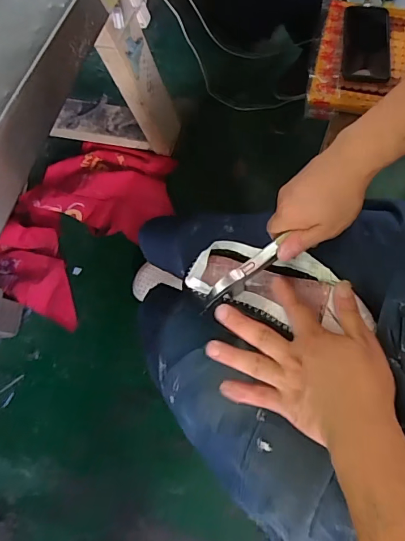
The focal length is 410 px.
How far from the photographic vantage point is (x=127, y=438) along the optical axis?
3.149 feet

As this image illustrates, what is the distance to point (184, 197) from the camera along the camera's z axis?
1.155m

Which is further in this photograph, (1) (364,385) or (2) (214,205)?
(2) (214,205)

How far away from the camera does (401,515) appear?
297 mm

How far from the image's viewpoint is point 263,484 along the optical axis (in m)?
0.424

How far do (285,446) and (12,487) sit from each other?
741 millimetres

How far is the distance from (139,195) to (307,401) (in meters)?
0.779

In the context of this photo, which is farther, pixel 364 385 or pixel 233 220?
pixel 233 220

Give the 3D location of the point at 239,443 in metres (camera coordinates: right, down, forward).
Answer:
(0.041, 0.152, 0.440)

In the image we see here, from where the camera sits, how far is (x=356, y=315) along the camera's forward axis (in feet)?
1.259

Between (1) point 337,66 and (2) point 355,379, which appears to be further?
(1) point 337,66

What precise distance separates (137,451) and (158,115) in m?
0.691

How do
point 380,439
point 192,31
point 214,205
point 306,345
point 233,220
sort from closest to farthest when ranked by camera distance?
point 380,439, point 306,345, point 233,220, point 192,31, point 214,205

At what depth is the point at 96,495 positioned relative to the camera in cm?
94.2

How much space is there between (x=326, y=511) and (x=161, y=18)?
1254mm

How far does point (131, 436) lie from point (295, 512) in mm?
604

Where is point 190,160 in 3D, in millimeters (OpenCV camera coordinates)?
(-33, -319, 1132)

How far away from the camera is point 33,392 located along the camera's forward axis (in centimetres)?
101.4

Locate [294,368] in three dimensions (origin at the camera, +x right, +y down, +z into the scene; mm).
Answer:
(85, 81, 389)

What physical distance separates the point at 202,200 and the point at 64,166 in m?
0.366

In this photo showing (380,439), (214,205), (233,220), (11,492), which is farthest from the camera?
(214,205)

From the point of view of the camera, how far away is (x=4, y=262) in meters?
1.063

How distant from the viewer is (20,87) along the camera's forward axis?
0.379 m
